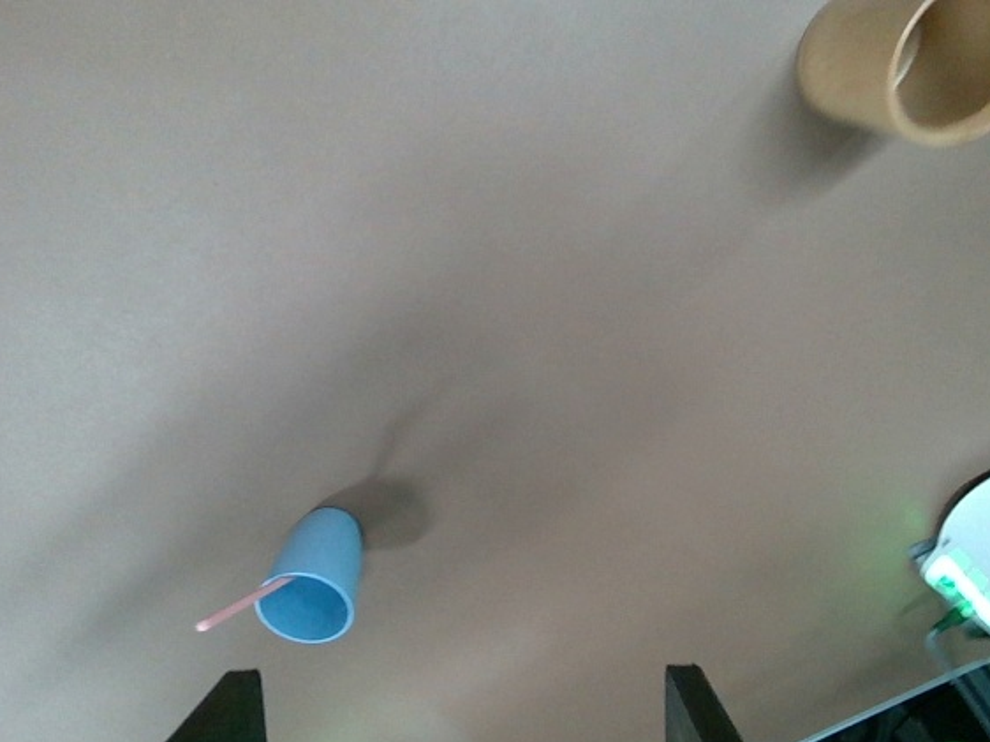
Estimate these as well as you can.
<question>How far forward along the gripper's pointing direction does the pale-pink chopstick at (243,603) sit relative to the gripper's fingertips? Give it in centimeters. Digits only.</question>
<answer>32.8</answer>
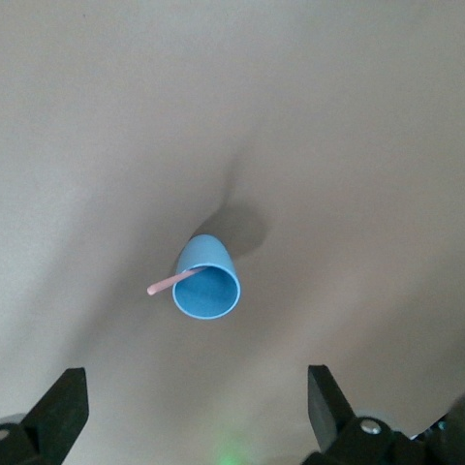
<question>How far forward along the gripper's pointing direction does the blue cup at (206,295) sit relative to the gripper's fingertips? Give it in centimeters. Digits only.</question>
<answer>32.0</answer>
